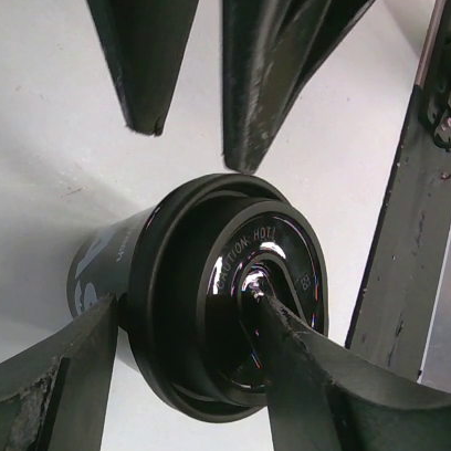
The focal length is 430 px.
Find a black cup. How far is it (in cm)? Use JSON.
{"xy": [179, 264], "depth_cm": 13.4}
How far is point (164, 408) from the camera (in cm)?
25.2
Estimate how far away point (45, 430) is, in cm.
7.7
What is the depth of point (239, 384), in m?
0.14
